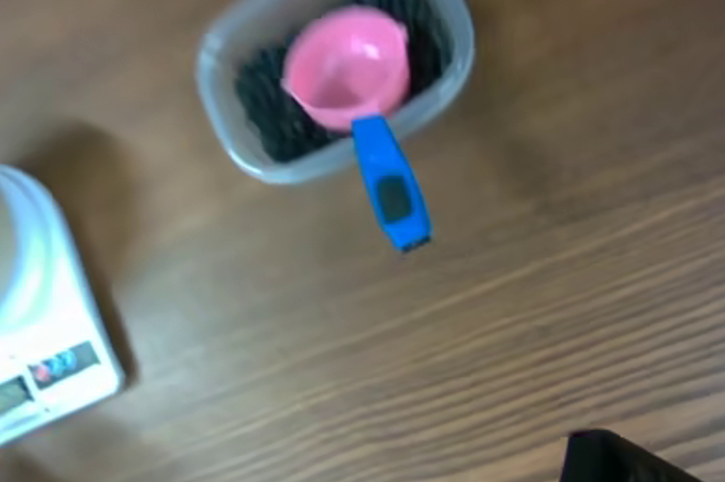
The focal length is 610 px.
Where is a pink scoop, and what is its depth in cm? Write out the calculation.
Location: (348, 56)
Edge pixels: (306, 112), (394, 23)
Size in pixels = sqrt((394 - 306)**2 + (112 - 23)**2) = 125 px
Actual size ~ 7.4 cm
Depth = focal length * actual size / size in pixels = 610 * 7.4 / 125 = 36.1 cm
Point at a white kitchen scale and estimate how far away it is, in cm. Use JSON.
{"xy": [32, 367], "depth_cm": 48.2}
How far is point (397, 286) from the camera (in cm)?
41.2
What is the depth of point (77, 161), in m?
0.50
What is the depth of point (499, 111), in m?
0.39
